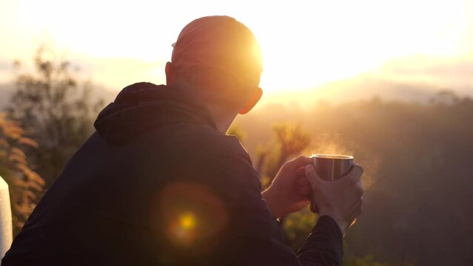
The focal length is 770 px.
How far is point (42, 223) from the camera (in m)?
1.086
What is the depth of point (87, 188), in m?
1.062
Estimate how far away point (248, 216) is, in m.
1.014
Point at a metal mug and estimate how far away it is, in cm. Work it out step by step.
Location: (331, 168)
Edge pixels: (310, 209), (341, 154)
Apparent span = sqrt((341 - 310)^2 + (209 - 154)^2) = 63 px
Actual span ≈ 10.5 cm
Depth = focal length * actual span / apparent span = 770 * 10.5 / 63 = 128.3 cm
